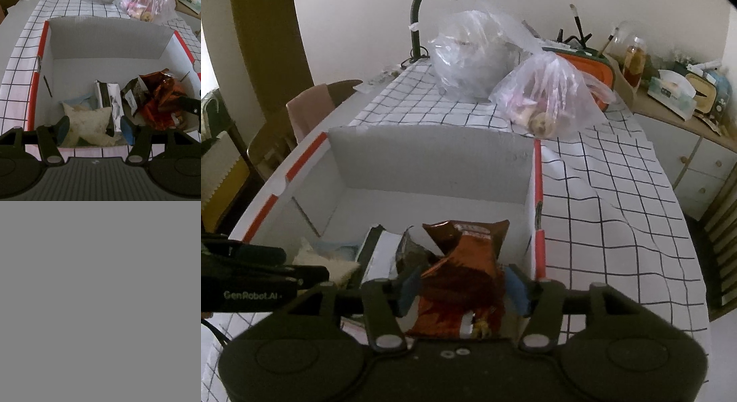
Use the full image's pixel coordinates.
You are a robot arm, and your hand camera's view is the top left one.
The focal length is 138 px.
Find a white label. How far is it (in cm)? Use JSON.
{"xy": [131, 95], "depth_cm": 23.5}
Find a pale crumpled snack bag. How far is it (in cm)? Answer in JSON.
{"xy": [89, 123], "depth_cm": 19.1}
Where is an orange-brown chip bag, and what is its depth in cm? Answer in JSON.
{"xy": [163, 99], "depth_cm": 20.6}
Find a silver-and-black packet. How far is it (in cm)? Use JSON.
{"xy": [111, 99], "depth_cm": 24.4}
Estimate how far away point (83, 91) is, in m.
0.28
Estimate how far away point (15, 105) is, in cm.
24.0
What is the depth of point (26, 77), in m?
0.28
